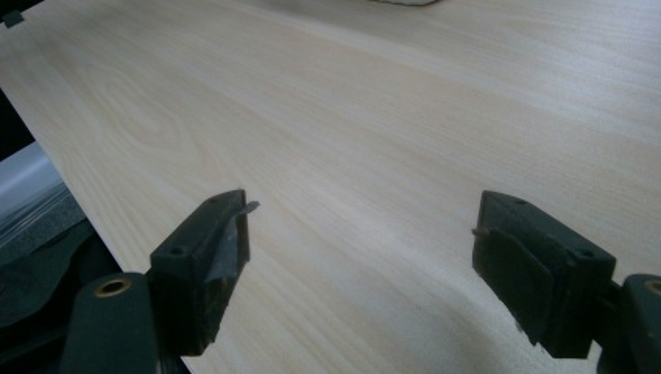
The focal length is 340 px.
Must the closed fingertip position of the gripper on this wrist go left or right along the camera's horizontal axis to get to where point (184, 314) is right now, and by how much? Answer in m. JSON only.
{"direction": "left", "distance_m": 0.037}

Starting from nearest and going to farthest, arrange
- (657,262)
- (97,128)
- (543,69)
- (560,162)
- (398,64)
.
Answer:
(657,262) → (560,162) → (543,69) → (398,64) → (97,128)

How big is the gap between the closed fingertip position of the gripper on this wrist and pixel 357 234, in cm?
4.1

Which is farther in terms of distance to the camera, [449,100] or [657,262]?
[449,100]

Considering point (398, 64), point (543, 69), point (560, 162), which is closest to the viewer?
point (560, 162)

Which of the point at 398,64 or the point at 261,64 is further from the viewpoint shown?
the point at 261,64

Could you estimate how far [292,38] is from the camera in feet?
0.84

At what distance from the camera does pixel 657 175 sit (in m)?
0.14

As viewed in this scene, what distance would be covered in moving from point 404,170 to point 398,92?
0.189ft

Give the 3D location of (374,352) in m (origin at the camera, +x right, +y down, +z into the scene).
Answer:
(0.016, 0.060, 0.122)

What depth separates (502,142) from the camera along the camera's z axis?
6.44 inches

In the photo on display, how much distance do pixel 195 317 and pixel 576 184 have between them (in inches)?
6.10

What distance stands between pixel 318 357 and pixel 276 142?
0.12 m

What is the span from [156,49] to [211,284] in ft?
0.94

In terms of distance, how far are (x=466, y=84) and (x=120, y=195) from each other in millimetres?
208

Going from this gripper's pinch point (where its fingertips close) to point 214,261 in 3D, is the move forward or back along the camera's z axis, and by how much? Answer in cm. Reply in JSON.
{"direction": "back", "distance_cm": 3.8}

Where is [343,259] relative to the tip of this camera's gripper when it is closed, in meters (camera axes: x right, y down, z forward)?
(-0.003, 0.025, 0.033)

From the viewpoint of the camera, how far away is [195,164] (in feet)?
0.65

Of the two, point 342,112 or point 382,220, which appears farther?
point 342,112

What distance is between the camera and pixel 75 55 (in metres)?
0.31

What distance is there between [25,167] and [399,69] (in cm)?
27.1

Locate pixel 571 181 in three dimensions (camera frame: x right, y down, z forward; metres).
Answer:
(0.104, -0.002, 0.145)

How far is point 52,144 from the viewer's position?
23.8 cm

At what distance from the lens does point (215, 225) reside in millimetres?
77

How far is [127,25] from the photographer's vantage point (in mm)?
329

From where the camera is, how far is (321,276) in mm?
143

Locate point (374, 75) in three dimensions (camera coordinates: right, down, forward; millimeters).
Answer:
(28, -69, 211)
